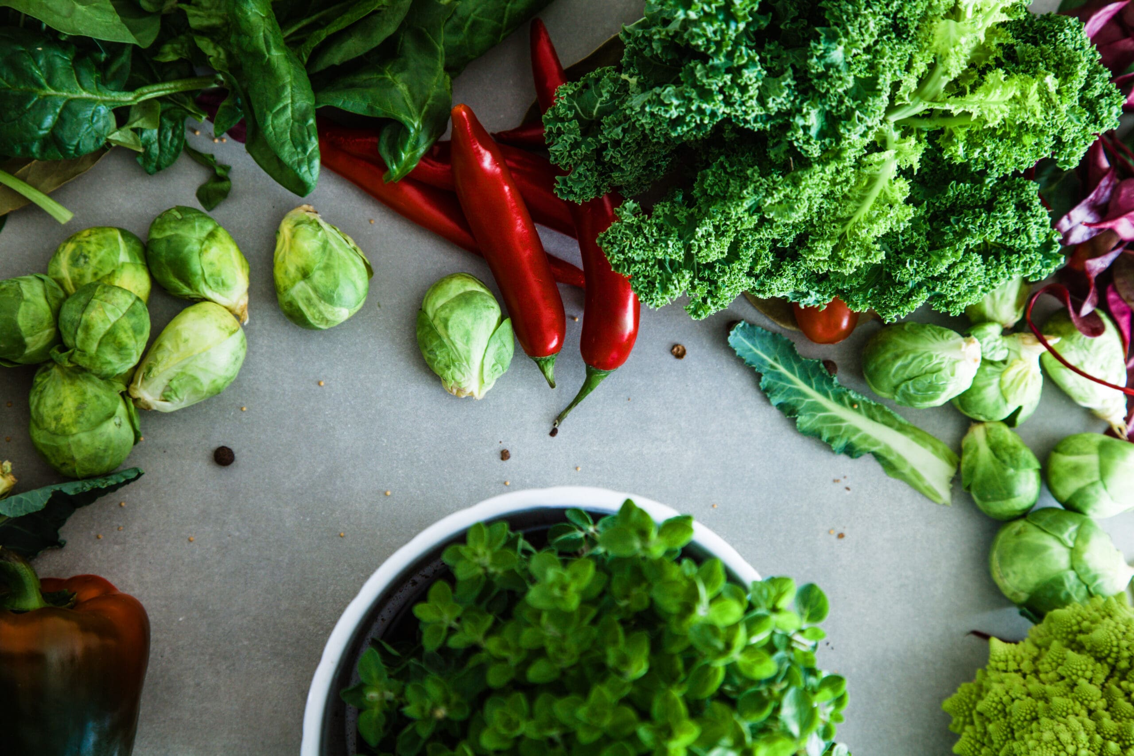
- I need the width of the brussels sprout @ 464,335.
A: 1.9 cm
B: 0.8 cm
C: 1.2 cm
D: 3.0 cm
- D
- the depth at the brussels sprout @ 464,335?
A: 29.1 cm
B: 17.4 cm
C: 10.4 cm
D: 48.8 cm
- A
